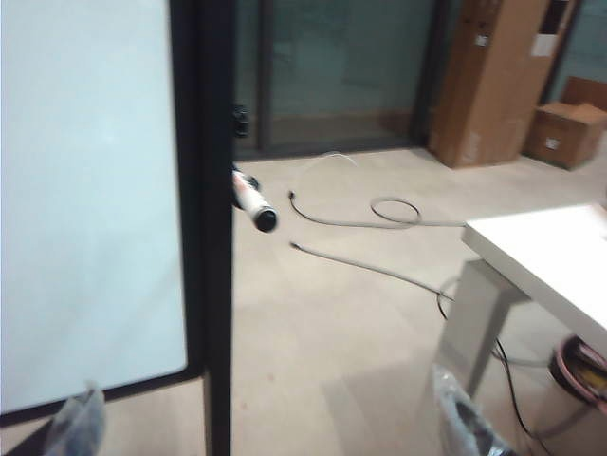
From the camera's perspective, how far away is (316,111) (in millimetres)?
2685

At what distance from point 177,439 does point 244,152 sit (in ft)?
5.927

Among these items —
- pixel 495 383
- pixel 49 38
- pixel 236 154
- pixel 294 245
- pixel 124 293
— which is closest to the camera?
pixel 49 38

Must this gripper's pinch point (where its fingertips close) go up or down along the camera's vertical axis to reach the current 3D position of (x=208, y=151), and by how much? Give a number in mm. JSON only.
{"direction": "up", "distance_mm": 85}

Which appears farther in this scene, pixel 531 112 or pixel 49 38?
pixel 531 112

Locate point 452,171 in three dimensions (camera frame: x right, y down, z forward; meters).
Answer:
(0.932, -0.357, 2.797)

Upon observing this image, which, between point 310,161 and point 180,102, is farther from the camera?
point 310,161

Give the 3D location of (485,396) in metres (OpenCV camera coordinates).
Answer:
(0.516, 0.497, 1.269)

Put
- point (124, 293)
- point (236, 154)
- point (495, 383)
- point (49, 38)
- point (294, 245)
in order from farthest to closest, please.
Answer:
1. point (236, 154)
2. point (294, 245)
3. point (495, 383)
4. point (124, 293)
5. point (49, 38)

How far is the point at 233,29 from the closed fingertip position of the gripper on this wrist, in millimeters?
214

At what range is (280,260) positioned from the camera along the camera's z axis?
1722mm

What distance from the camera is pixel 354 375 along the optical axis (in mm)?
1238

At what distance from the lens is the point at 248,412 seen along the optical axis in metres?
1.109

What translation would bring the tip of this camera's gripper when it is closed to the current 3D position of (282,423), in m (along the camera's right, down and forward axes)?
(-0.058, 0.457, 0.995)

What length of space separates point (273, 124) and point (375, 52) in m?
0.767

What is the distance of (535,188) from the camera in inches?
104.47

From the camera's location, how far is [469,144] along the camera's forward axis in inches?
110.46

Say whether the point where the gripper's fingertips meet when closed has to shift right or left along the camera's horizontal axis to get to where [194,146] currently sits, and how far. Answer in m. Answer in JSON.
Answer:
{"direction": "left", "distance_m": 0.064}

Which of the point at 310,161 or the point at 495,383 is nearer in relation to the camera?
the point at 495,383

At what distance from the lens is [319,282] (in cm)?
161.5

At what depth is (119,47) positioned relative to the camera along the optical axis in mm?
240

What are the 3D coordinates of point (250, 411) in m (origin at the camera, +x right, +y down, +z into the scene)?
(-0.149, 0.475, 1.112)

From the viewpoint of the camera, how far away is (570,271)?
1.376 feet

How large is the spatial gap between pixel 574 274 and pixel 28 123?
0.458 m

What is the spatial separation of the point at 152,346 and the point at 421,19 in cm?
281.8

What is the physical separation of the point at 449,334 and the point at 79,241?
442 mm

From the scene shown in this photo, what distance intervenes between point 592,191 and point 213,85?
9.939 feet
